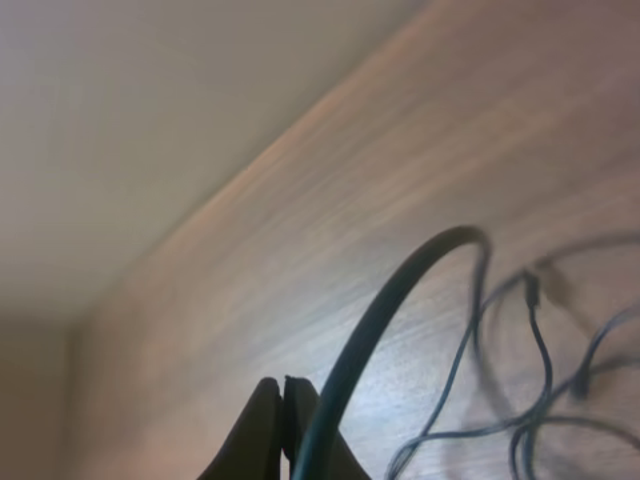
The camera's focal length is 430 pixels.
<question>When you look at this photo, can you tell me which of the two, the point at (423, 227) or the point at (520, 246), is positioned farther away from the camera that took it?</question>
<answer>the point at (423, 227)</answer>
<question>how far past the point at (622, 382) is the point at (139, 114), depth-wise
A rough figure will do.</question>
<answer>20 centimeters</answer>
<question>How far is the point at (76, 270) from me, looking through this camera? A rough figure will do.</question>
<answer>70 centimeters</answer>
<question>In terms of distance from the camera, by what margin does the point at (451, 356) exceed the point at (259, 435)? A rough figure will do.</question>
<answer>26 centimeters</answer>
